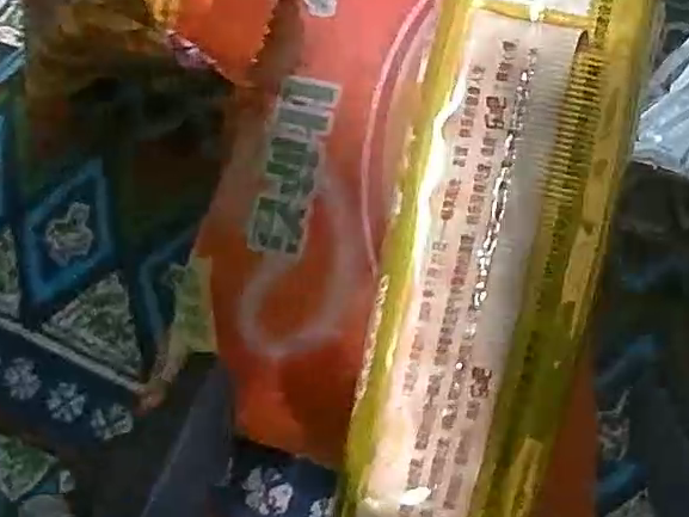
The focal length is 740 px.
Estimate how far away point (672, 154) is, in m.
0.15
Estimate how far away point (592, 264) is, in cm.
10.8
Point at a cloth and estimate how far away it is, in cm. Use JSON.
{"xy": [29, 268], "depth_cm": 17.1}
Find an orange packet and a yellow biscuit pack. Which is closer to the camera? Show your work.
Orange packet: at (288, 246), depth ≈ 13.9 cm
Yellow biscuit pack: at (547, 14), depth ≈ 10.5 cm
Compare the depths: 10.5 < 13.9
Closer to the camera: yellow biscuit pack
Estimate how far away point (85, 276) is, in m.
0.17
